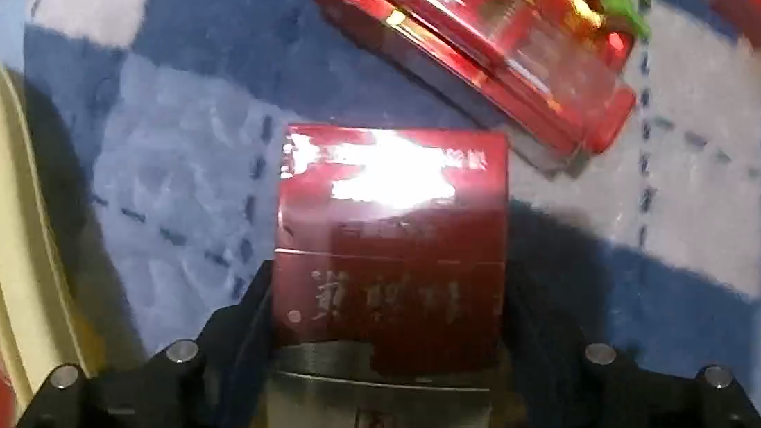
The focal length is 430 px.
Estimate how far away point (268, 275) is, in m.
0.099
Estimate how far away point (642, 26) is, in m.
0.113
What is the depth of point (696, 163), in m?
0.128
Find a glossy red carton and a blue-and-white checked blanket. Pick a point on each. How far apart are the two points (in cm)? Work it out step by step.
Glossy red carton: pixel (391, 223), depth ≈ 9.3 cm
Blue-and-white checked blanket: pixel (156, 16), depth ≈ 13.1 cm
Difference in the image plane ≈ 10.6 cm
Depth difference = 13.1 − 9.3 = 3.8 cm
Total distance = √(difference in the image plane² + depth difference²) = √(10.6² + 3.8²) = 11.3 cm
